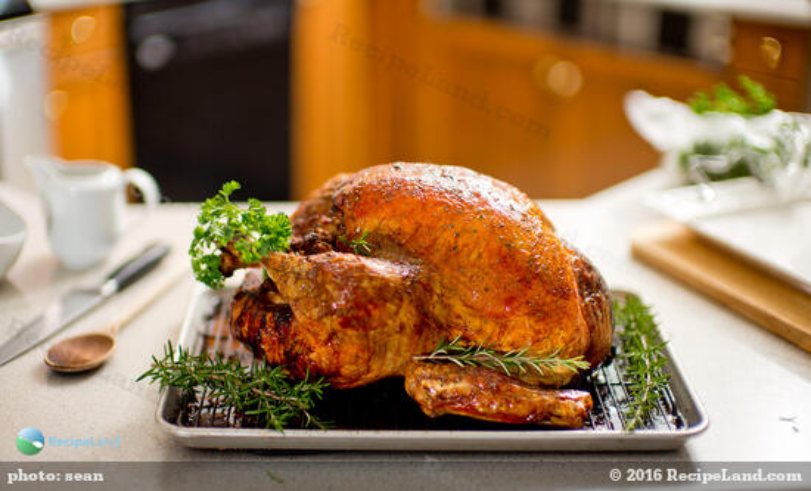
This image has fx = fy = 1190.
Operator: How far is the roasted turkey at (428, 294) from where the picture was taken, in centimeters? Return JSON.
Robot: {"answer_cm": 104.5}
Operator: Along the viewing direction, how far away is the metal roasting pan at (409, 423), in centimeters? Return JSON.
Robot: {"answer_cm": 103.4}
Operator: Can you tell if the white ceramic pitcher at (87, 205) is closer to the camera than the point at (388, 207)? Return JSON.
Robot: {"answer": false}
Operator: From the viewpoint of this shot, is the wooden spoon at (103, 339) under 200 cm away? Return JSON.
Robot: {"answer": true}
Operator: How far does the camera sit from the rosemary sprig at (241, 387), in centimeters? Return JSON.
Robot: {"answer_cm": 104.0}
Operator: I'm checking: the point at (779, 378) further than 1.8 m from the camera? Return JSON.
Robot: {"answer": false}
